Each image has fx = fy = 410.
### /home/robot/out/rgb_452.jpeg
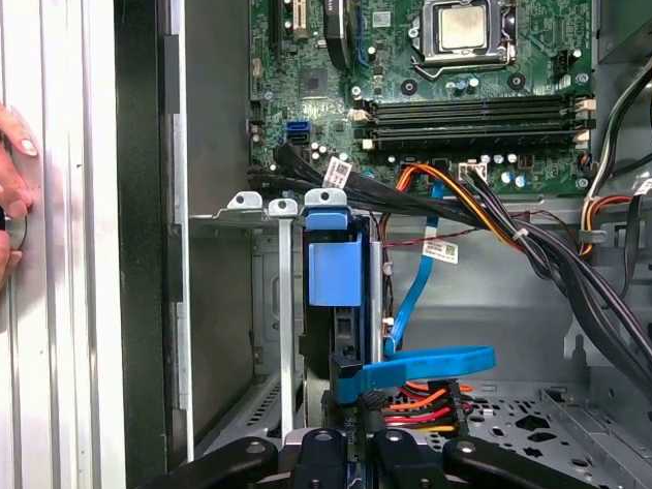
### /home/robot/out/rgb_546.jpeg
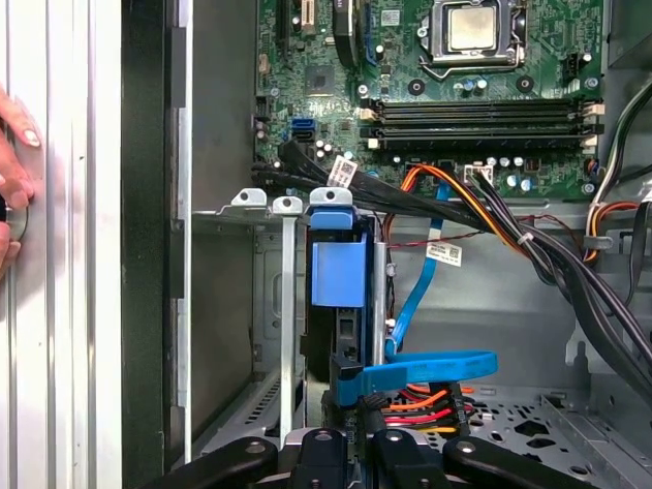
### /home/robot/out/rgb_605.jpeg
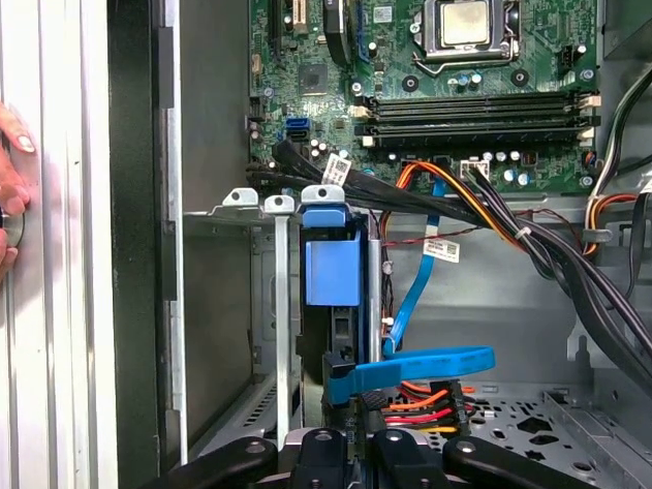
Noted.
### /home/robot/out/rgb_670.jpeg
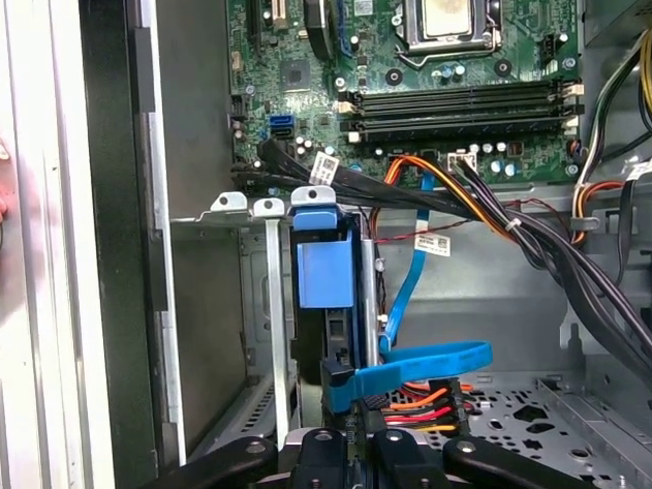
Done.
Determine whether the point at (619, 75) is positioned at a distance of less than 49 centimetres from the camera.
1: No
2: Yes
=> 2: Yes
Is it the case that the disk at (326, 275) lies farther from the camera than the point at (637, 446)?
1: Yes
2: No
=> 2: No
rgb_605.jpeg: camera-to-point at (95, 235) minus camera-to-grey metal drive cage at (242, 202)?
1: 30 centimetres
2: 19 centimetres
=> 2: 19 centimetres
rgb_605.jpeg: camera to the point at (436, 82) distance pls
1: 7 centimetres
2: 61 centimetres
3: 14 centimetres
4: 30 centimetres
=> 4: 30 centimetres
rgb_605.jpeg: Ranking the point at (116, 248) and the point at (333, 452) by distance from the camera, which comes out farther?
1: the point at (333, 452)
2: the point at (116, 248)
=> 2: the point at (116, 248)
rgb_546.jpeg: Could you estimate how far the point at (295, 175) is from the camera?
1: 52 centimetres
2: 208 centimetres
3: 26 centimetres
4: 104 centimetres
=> 3: 26 centimetres
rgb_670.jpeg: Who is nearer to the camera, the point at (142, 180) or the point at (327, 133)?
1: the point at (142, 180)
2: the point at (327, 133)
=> 1: the point at (142, 180)
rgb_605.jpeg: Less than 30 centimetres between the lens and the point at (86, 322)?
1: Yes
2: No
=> 2: No
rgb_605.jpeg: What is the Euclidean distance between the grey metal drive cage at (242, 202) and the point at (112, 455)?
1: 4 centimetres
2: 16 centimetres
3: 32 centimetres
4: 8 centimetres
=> 3: 32 centimetres
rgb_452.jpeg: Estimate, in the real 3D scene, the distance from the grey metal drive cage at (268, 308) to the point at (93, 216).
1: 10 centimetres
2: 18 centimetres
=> 2: 18 centimetres
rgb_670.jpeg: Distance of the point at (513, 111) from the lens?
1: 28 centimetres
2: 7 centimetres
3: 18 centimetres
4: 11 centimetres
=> 1: 28 centimetres
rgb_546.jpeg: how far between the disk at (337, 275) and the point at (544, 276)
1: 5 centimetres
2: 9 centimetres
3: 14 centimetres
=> 3: 14 centimetres
